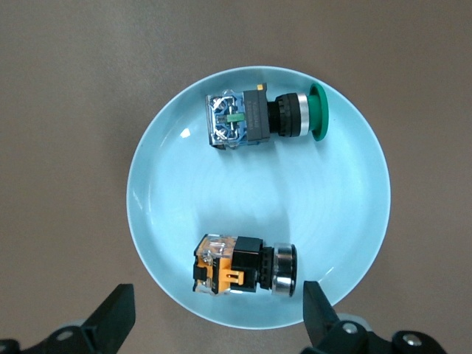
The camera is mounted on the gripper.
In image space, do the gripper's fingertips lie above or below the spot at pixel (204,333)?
above
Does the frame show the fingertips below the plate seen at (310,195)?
yes
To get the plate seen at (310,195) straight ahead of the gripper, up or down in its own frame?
up
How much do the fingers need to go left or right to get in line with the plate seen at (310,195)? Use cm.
6.4 cm to the right
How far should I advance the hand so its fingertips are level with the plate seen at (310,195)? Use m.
0.054 m
